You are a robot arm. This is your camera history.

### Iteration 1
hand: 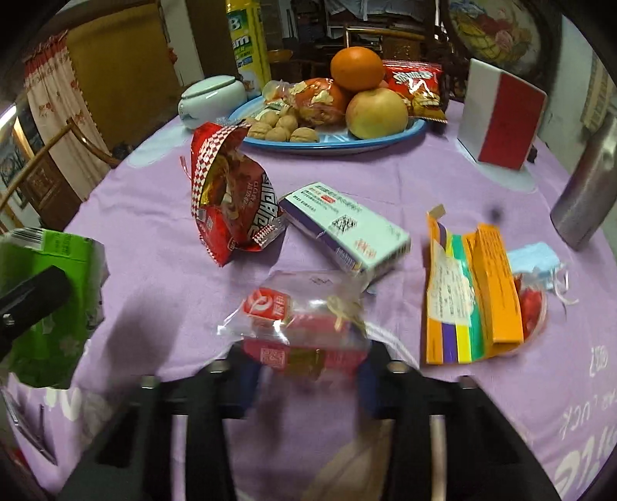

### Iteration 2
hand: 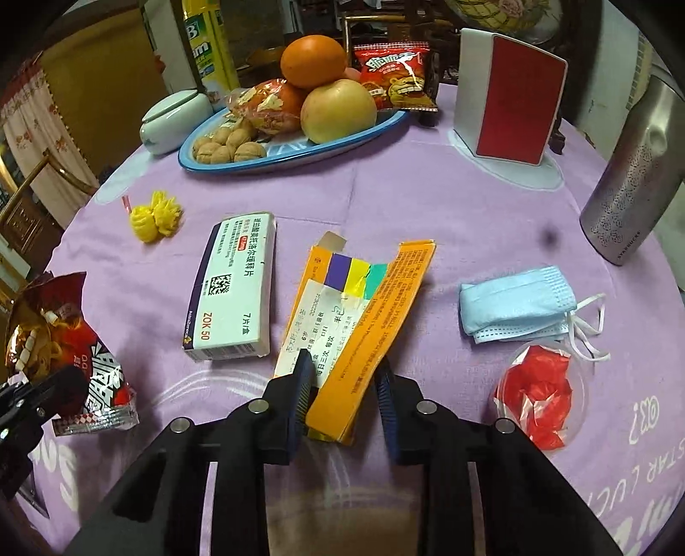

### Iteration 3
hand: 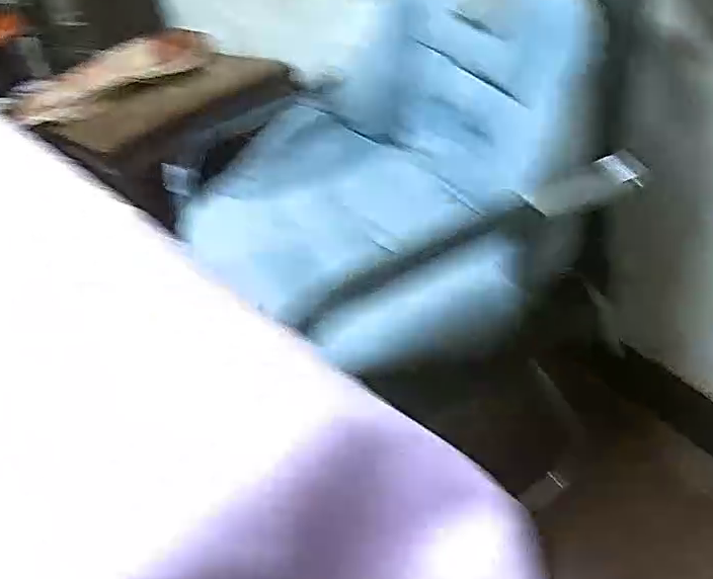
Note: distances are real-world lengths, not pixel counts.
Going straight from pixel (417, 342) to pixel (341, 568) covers 42.9 cm.
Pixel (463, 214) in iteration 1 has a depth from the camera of 19.2 cm.
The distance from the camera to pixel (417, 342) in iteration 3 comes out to 60.8 cm.
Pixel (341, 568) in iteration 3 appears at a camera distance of 18.6 cm.
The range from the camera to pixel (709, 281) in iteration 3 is 85.0 cm.
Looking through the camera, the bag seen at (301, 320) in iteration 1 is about 8.6 cm away.
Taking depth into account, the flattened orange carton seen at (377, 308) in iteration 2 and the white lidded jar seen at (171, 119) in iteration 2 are 43.0 cm apart.
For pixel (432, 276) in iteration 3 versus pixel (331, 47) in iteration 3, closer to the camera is pixel (432, 276) in iteration 3.
